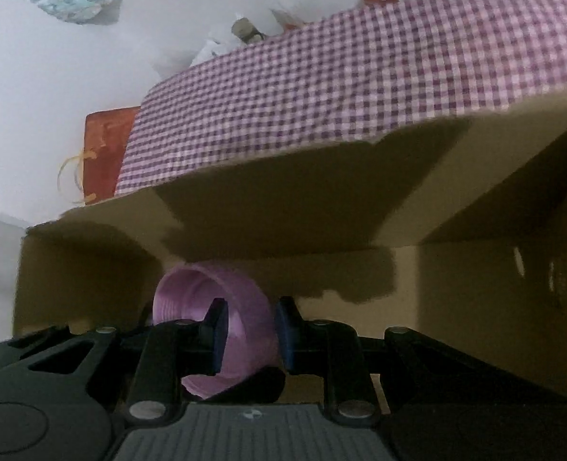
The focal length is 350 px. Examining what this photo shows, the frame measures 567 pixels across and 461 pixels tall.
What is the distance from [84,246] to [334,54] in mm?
221

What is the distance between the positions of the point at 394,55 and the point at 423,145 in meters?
0.150

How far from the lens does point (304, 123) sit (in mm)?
229

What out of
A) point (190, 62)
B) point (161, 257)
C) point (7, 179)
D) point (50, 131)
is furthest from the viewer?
point (190, 62)

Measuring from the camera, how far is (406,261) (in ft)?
0.574

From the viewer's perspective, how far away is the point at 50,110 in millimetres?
648

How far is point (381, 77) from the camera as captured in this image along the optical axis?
204 millimetres

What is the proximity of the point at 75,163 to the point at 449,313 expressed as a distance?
79.8cm

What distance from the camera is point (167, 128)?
1.020 ft

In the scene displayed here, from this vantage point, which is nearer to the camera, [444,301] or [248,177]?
[248,177]

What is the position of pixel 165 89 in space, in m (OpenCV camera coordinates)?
(-0.117, -0.142, 0.330)

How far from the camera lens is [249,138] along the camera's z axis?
251 millimetres

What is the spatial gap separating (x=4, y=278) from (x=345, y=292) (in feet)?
3.507

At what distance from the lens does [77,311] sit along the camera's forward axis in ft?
0.736

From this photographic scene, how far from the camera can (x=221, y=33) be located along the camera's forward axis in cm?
80.0

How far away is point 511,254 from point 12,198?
801 millimetres

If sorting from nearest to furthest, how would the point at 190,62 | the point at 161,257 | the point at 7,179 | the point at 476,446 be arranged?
1. the point at 476,446
2. the point at 161,257
3. the point at 7,179
4. the point at 190,62

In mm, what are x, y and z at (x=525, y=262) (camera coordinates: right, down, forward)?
(115, 16, 141)

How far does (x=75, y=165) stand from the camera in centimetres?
70.4

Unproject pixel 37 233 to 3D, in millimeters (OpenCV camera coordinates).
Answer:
(-164, 3, 199)

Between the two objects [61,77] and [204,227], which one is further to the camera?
[61,77]

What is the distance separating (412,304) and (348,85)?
5.49 inches

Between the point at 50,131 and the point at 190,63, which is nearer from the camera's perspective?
the point at 50,131
